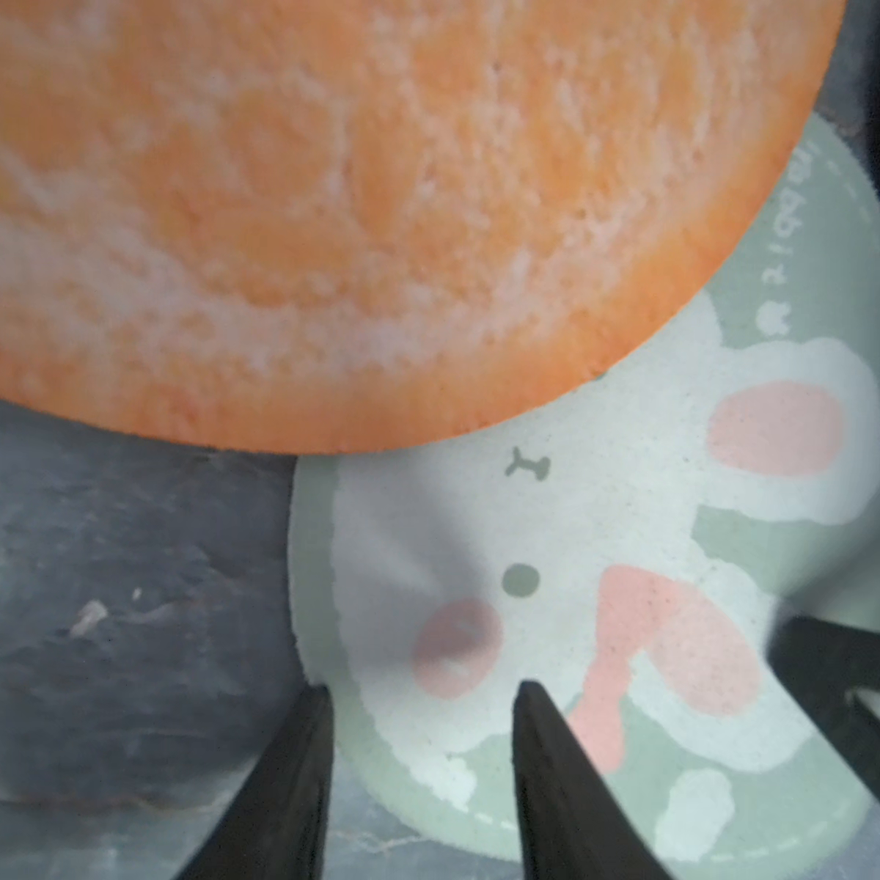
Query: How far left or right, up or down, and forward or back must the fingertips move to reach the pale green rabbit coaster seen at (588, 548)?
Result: Right by 1.5 in / up by 0.8 in / forward by 0.8 in.
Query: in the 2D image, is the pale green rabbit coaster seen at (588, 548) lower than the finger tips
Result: No.
